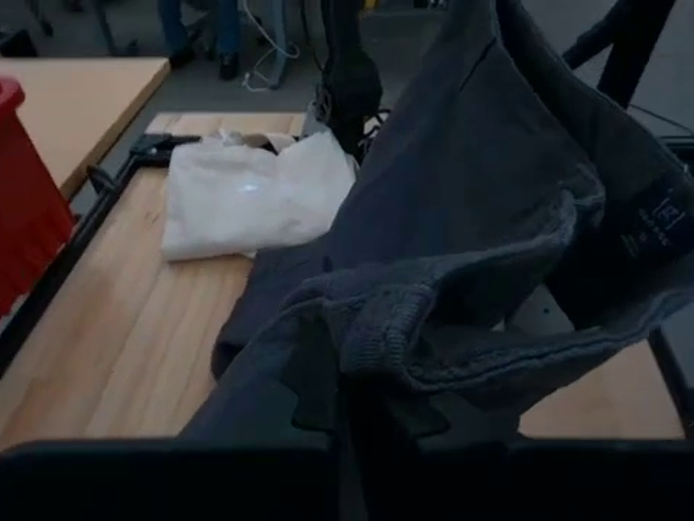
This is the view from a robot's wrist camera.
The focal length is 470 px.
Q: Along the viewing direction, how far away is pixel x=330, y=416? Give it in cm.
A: I'd say 6.5 centimeters.
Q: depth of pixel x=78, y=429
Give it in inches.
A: It's 18.2 inches away.
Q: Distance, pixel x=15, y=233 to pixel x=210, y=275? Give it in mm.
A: Around 234 millimeters.
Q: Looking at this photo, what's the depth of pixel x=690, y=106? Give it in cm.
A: Around 246.7 centimeters.
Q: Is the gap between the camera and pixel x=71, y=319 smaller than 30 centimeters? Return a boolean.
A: false
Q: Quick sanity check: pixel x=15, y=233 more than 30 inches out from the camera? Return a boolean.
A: false
